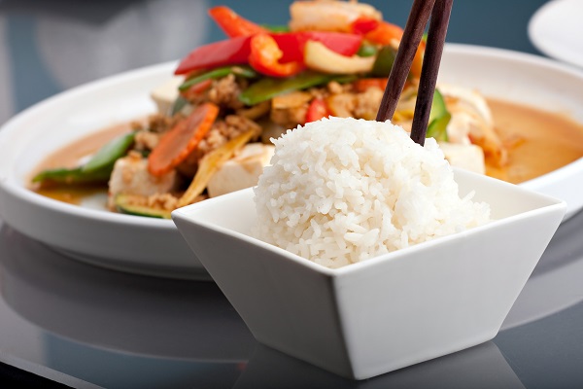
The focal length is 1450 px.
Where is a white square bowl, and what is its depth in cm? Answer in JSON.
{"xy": [376, 287], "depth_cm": 48.8}
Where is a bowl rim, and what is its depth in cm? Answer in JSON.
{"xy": [379, 259], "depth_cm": 48.1}
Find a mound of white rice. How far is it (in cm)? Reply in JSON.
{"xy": [358, 192], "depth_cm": 50.3}
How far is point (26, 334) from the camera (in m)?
0.593
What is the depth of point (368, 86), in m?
0.712
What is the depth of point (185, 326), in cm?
58.4
